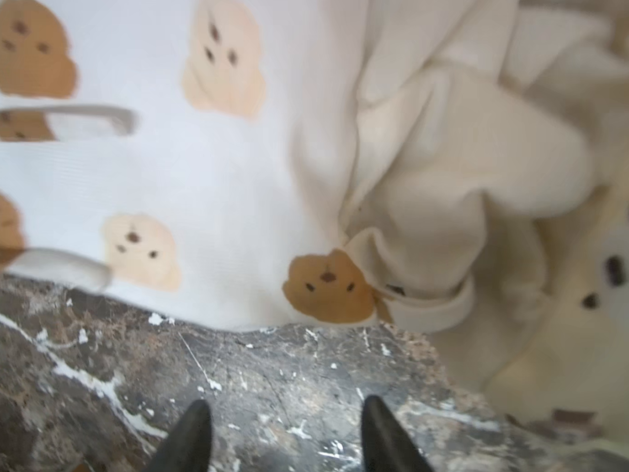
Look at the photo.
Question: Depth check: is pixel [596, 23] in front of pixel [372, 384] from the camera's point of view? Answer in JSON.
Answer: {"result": true}

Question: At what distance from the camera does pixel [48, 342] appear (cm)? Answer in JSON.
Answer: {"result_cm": 20.9}

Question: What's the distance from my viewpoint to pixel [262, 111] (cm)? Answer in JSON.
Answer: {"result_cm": 10.2}

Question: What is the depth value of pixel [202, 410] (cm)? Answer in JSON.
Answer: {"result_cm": 8.1}

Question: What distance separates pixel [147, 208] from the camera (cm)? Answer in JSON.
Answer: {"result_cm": 12.0}

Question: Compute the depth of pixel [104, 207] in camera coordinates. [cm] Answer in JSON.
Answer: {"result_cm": 12.3}

